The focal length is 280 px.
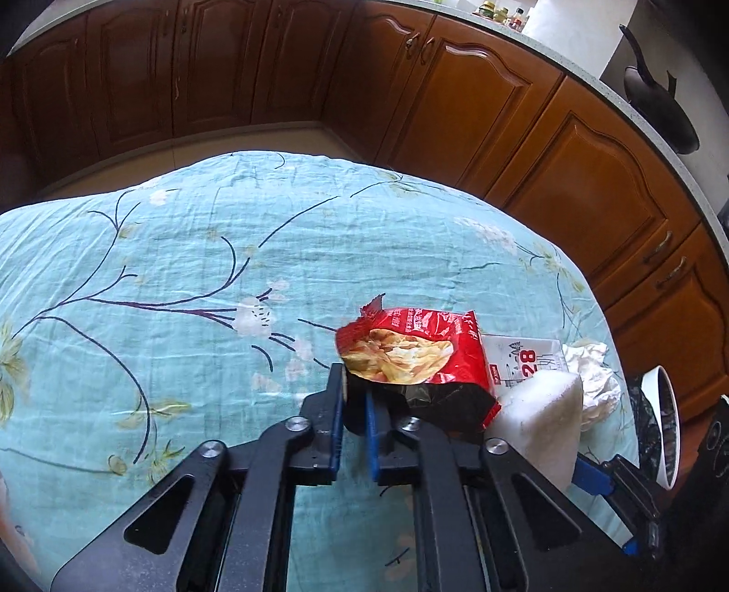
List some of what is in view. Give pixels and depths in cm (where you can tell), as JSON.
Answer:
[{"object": "black pan", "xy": [656, 100]}, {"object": "black liner", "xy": [649, 426]}, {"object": "red snack wrapper", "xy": [419, 360], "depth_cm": 9.8}, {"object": "teal flowered tablecloth", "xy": [182, 273], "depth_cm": 13.6}]

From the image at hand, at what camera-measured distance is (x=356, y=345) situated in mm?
106

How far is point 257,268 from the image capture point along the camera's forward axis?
152mm

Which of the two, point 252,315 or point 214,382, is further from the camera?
point 252,315

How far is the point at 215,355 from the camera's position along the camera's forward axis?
0.120 meters

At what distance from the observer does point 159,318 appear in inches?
4.70

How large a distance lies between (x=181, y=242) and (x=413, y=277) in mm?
150

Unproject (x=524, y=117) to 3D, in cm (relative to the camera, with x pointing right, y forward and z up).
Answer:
(43.3, 49.3, 45.5)

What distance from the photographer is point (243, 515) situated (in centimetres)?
4.3

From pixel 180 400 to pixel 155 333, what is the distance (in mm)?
37

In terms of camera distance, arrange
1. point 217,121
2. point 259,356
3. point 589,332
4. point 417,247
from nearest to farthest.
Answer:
point 259,356, point 417,247, point 589,332, point 217,121

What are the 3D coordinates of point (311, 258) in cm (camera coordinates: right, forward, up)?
(-2.4, 16.6, 2.4)

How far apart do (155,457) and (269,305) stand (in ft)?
0.318

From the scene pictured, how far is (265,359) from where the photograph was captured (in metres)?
0.127

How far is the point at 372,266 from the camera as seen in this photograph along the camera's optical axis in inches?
6.98

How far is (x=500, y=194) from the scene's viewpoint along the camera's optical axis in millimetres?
655

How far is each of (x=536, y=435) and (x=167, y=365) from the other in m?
0.161

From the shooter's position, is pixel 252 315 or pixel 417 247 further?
pixel 417 247
